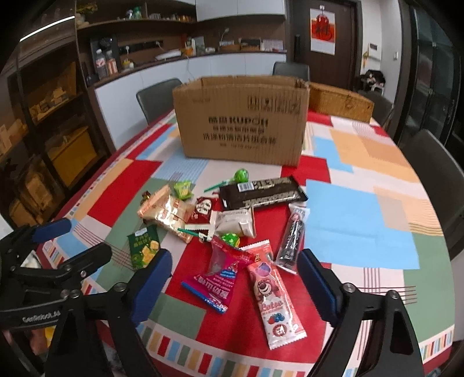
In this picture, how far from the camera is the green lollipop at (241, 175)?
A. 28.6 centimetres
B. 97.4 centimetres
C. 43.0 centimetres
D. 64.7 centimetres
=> A
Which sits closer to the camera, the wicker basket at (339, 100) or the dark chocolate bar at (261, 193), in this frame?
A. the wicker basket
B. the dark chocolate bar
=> B
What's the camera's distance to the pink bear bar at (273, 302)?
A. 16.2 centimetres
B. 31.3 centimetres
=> A
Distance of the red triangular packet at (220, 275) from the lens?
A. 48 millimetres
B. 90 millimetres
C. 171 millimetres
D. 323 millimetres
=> C
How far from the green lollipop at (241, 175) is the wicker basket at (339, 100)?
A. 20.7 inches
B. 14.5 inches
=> A
